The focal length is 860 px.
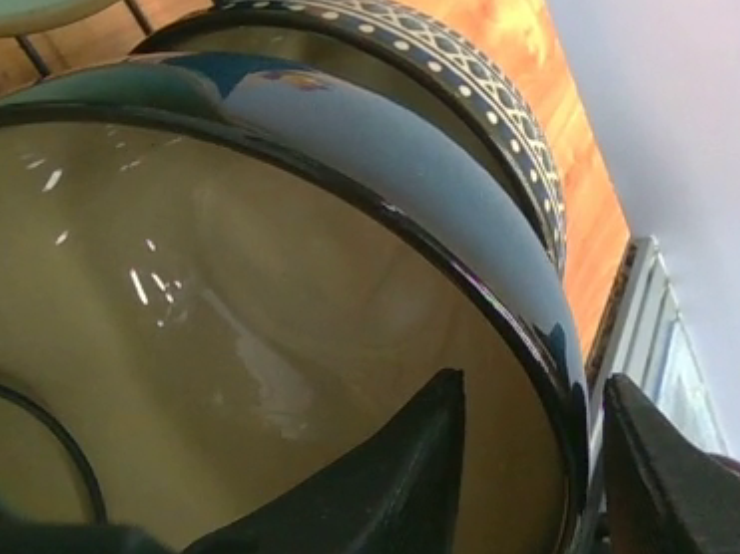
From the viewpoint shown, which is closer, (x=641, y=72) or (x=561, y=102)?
(x=561, y=102)

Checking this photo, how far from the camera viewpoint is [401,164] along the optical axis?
0.12m

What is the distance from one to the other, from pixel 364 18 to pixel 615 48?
0.48 metres

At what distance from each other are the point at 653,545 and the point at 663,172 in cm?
61.2

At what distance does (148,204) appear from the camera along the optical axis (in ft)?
0.51

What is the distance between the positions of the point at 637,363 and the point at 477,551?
0.46 m

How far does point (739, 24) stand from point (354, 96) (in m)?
0.52

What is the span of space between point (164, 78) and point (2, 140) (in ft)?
0.09

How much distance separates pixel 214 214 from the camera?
0.16 metres

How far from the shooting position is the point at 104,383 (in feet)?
0.58

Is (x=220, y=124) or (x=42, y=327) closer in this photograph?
(x=220, y=124)

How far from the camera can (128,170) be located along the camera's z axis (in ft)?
0.49

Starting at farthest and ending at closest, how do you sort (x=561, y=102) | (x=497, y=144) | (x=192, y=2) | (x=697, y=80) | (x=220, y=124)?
(x=697, y=80) > (x=561, y=102) > (x=192, y=2) > (x=497, y=144) > (x=220, y=124)

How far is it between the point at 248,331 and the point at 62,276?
0.110 ft

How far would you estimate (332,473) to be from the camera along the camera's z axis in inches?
3.86

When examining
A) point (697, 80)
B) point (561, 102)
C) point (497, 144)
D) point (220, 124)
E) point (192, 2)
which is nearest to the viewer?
point (220, 124)

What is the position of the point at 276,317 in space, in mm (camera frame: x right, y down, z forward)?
(-17, 8, 169)

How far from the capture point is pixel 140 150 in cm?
14.8

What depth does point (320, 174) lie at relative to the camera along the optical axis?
0.367ft

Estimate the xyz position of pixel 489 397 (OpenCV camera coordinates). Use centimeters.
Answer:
(2.0, 2.0, 14.0)

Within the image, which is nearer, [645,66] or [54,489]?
[54,489]

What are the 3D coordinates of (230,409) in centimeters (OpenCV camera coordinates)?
(-2.7, 2.7, 18.0)

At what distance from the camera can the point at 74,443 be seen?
180mm
